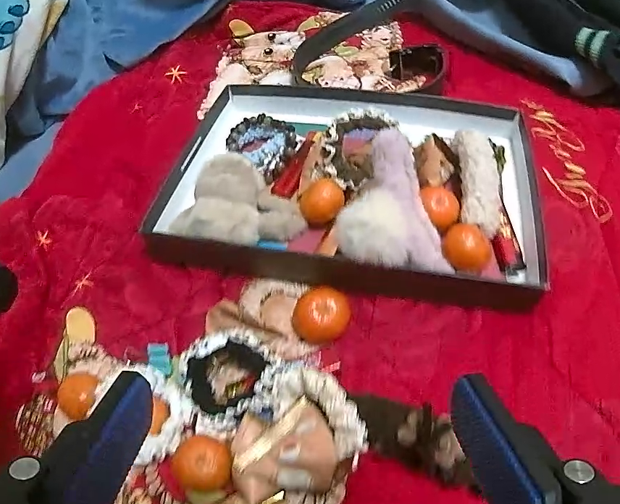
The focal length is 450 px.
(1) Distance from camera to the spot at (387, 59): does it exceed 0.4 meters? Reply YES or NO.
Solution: YES
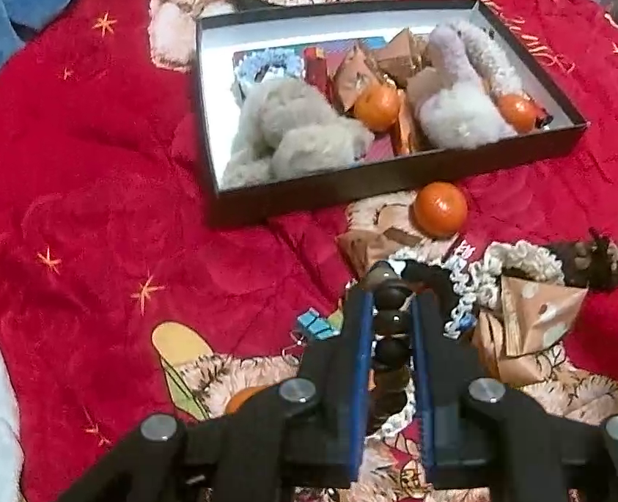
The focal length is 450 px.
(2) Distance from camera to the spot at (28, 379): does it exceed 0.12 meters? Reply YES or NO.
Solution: YES
